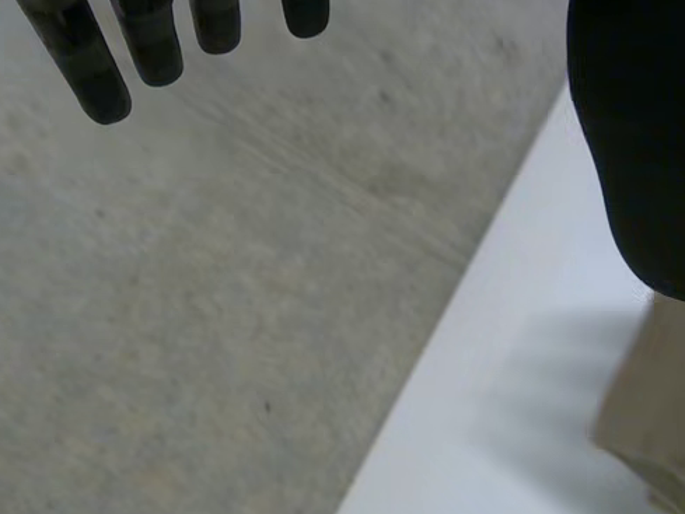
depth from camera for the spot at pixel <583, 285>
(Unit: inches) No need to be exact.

12 in.

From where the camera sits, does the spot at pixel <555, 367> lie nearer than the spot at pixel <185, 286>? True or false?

True.

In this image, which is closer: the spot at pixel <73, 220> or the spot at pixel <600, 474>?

The spot at pixel <600, 474>.

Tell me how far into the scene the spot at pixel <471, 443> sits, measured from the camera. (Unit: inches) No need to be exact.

13 in.

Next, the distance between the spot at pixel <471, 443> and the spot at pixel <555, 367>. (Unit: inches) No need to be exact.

3 in.

